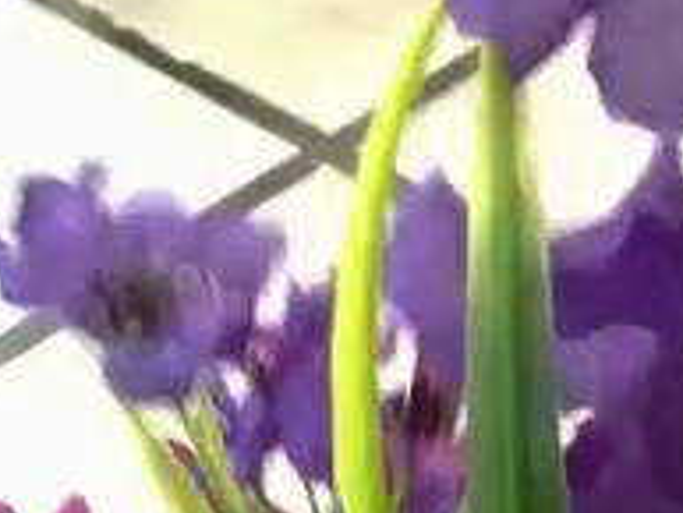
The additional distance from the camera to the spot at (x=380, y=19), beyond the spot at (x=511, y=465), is 9 feet.
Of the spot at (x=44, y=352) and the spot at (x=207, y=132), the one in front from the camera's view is the spot at (x=44, y=352).
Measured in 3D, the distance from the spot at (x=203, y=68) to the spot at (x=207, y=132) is 1 foot.
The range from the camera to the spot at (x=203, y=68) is 9 feet.
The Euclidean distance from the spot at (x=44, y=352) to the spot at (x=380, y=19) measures 4 feet.
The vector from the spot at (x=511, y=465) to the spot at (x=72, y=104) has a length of 9 feet.
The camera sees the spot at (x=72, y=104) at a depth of 9 feet.
